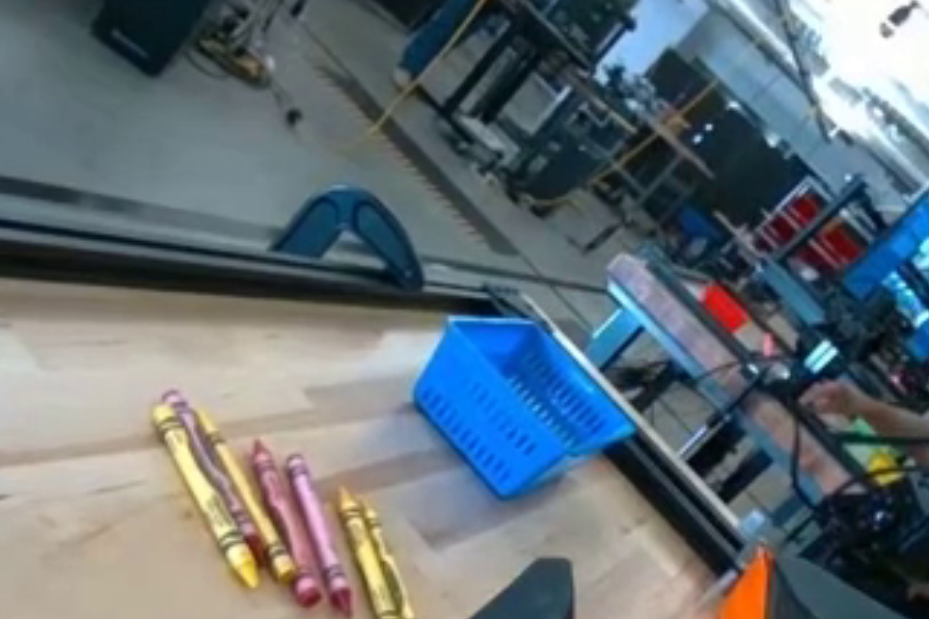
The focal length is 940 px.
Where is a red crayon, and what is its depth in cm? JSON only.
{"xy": [279, 498], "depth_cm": 39.5}
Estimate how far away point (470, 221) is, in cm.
457.9
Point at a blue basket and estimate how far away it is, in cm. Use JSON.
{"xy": [510, 397], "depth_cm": 54.7}
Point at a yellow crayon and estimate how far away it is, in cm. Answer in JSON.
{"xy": [169, 423], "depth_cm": 37.8}
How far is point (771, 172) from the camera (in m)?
4.41
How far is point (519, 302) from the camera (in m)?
0.85
